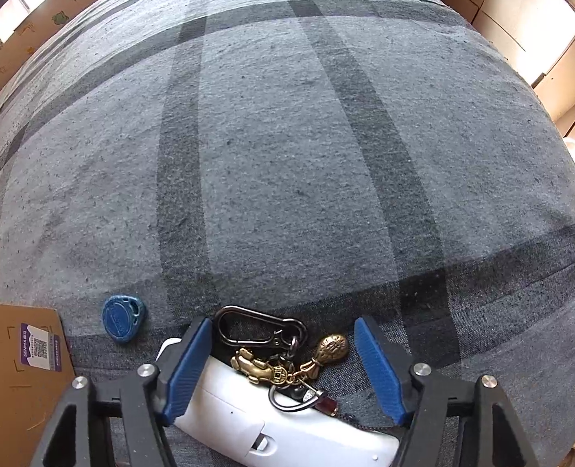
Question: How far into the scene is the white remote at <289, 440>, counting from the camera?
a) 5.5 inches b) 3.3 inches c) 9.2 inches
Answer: b

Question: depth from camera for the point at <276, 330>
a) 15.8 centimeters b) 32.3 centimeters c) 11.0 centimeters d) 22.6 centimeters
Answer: c

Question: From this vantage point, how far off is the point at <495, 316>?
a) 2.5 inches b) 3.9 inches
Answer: b

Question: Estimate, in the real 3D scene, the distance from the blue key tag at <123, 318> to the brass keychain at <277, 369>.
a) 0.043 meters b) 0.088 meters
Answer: b

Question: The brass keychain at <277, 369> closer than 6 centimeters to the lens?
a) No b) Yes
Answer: a

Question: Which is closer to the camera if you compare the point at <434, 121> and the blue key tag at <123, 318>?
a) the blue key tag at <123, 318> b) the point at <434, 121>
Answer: a

